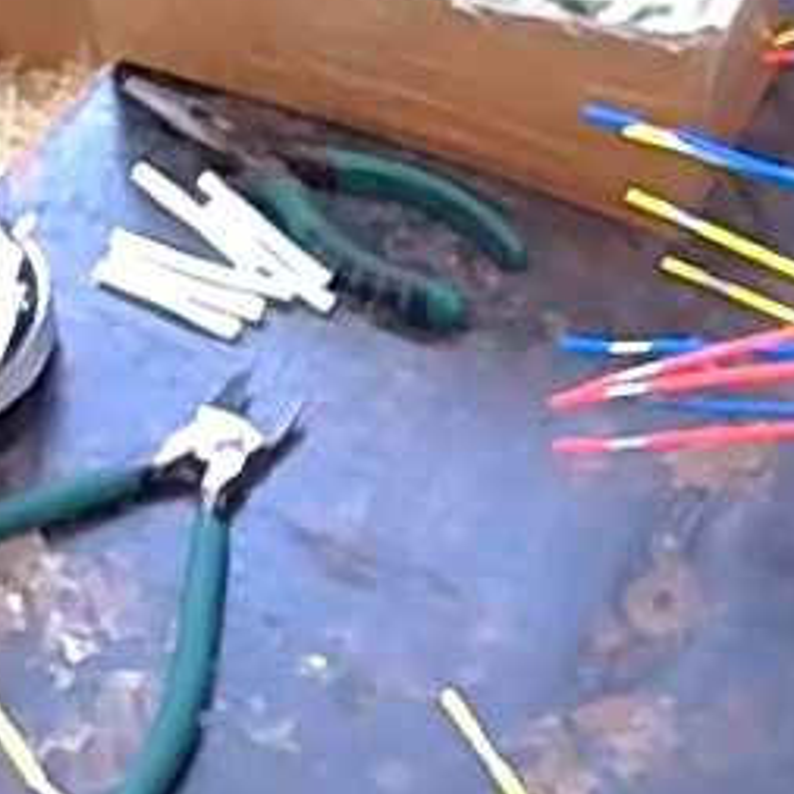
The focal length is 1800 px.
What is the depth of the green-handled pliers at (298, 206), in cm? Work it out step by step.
Opposite edges: (139, 75), (511, 270)
Actual size across the view ≈ 14.4 cm
Size in the image = sqrt((511 - 139)^2 + (270 - 75)^2) = 420 px
Distance from the camera = focal length * actual size / size in the image = 1800 * 14.4 / 420 = 61.7 cm
